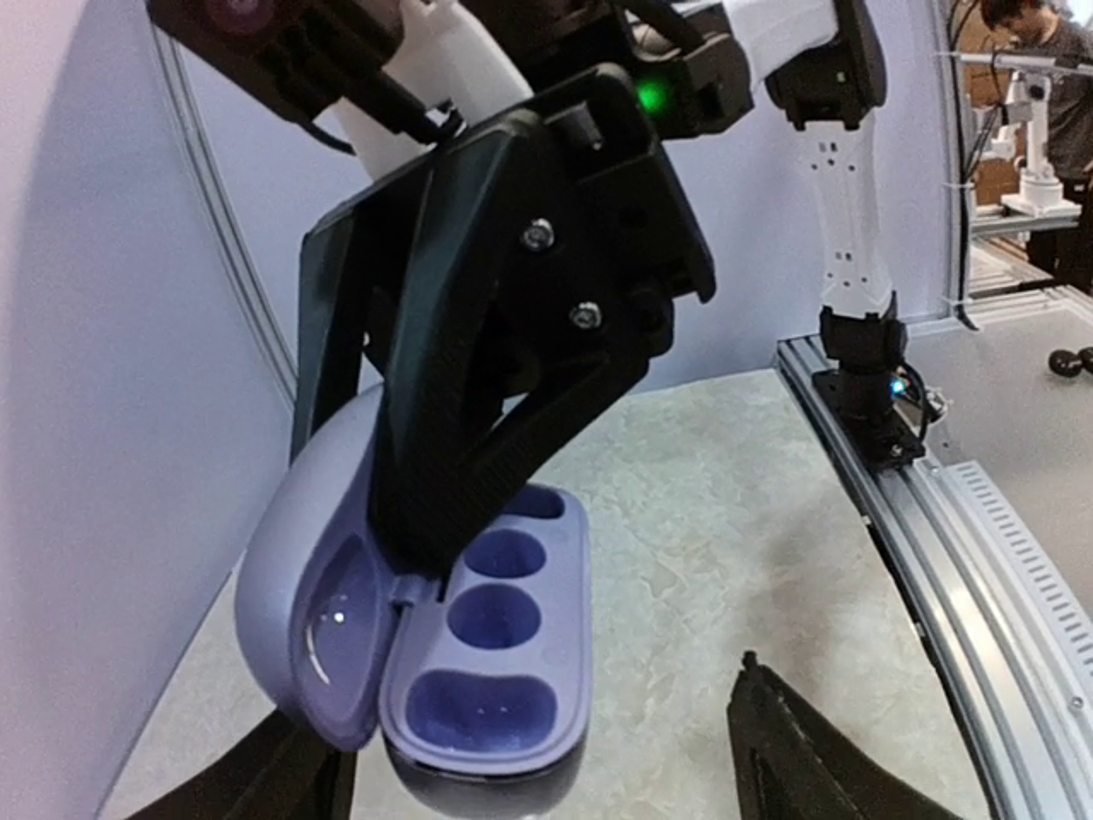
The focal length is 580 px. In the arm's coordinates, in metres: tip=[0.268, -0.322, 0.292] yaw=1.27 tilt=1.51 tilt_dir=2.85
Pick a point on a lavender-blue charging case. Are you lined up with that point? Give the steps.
Lavender-blue charging case: pixel (472, 679)
Spot straight below the gripper: (543, 703)
Error right in the image ~ -0.002 m
Error up in the image ~ -0.013 m (measured in the arm's xy plane; from this camera angle, the point appears above the landing spot)
Image right, in the arm's axes = (cos(yaw), sin(yaw)) = (cos(1.27), sin(1.27)) = (0.296, 0.955)
Image up, in the arm's axes = (-sin(yaw), cos(yaw)) = (-0.955, 0.296)
Move = error right * image right + error up * image up = -0.002 * (0.296, 0.955) + (-0.013) * (-0.955, 0.296) = (0.012, -0.006) m
Target = tip + move = (0.268, -0.322) + (0.012, -0.006) = (0.280, -0.328) m
Distance to move = sqrt(0.012**2 + (-0.006)**2) = 0.013 m
Lined up (within 0.02 m)? 0.013 < 0.02, so yes
